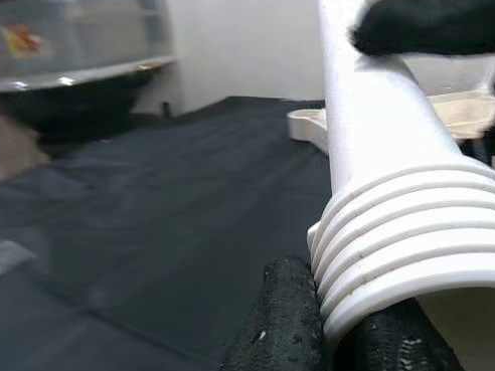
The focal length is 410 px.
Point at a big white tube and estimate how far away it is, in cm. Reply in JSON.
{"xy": [492, 281], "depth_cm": 6.2}
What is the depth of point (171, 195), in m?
0.457
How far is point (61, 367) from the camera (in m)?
0.246
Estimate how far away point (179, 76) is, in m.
1.004
